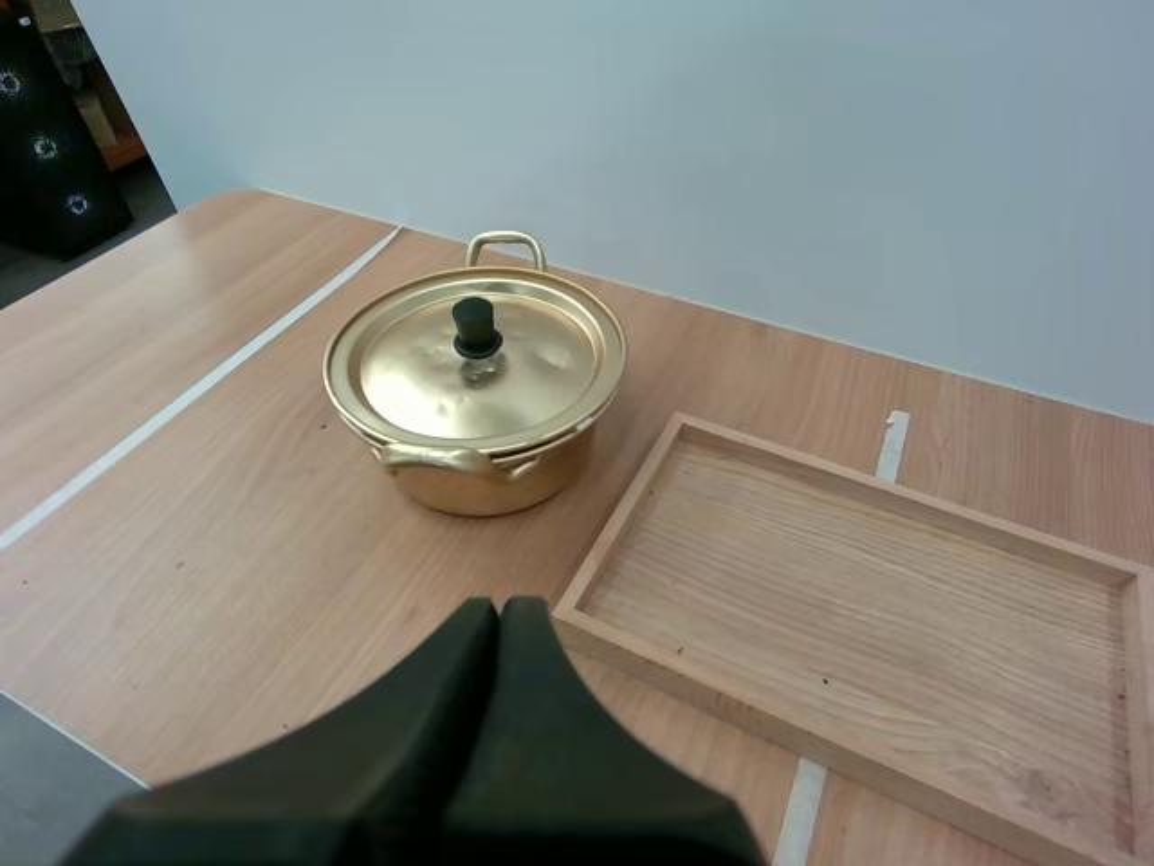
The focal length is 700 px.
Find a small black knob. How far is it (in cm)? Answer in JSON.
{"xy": [478, 341], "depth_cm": 38.7}
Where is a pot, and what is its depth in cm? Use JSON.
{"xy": [475, 377], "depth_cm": 38.1}
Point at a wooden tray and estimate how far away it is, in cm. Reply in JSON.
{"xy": [956, 657], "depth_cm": 33.5}
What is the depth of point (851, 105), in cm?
41.1
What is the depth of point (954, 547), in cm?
37.8
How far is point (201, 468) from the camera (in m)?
0.436
